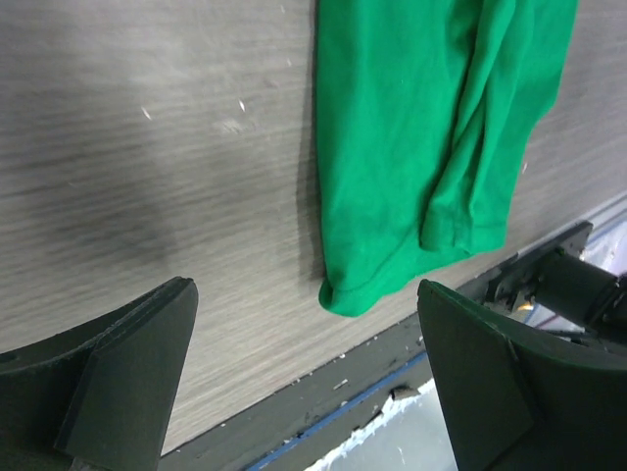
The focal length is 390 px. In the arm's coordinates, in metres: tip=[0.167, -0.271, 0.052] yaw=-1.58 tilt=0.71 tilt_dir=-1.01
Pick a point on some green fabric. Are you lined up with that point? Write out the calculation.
Green fabric: pixel (434, 88)
Where the gripper would land, going straight down: (256, 243)
Error right in the picture: about 0.091 m
Error up in the picture: about 0.061 m
Picture right, in the arm's axes = (cos(yaw), sin(yaw)) = (cos(-1.58), sin(-1.58)) = (-0.009, -1.000)
Picture up, in the arm's axes = (-sin(yaw), cos(yaw)) = (1.000, -0.009)
Move = error right * picture right + error up * picture up = 0.091 * (-0.009, -1.000) + 0.061 * (1.000, -0.009) = (0.060, -0.092) m
Goal = tip + move = (0.167, -0.271) + (0.060, -0.092) = (0.227, -0.363) m
Distance to move = sqrt(0.060^2 + (-0.092)^2) = 0.110 m
Lined up (within 0.02 m)? 0.110 >= 0.02, so no
